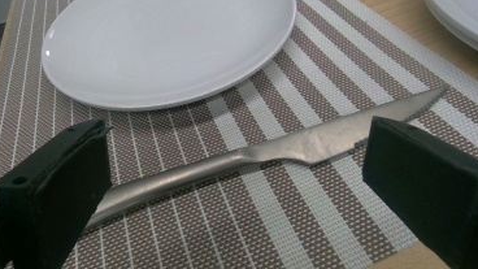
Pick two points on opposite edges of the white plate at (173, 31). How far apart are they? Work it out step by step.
Real size ≈ 19.1 cm
Edge pixels: (43, 64), (295, 1)
Size in the image = √((295 − 43)² + (64 − 1)²) = 260 px
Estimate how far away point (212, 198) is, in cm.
14.2
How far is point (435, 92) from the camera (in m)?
0.159
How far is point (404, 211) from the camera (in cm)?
7.9
